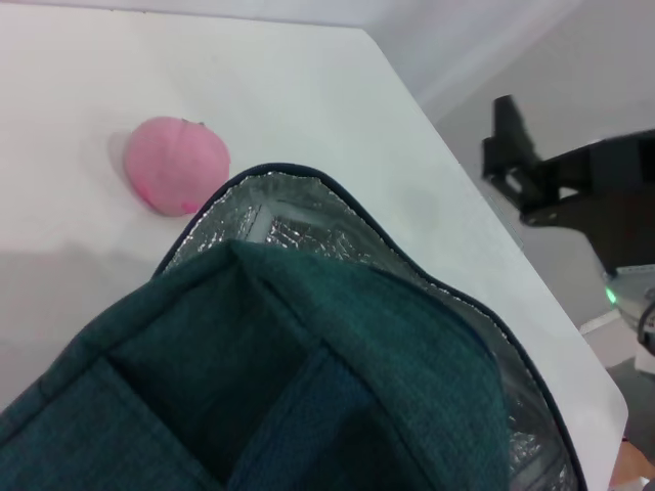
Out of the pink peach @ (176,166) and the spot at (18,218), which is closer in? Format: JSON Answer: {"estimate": "spot at (18,218)"}
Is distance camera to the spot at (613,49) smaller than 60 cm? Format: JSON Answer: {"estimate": false}
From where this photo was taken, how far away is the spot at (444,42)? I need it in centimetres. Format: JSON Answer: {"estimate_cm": 102.8}
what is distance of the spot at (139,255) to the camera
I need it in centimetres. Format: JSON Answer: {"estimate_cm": 37.3}
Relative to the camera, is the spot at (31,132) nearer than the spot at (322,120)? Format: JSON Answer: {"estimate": true}
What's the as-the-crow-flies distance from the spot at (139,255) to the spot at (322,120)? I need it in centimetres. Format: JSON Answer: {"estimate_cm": 29.6}
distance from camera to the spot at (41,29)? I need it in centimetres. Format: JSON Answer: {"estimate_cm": 41.6}
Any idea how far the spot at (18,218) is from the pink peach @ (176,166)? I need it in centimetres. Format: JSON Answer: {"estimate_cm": 9.8}
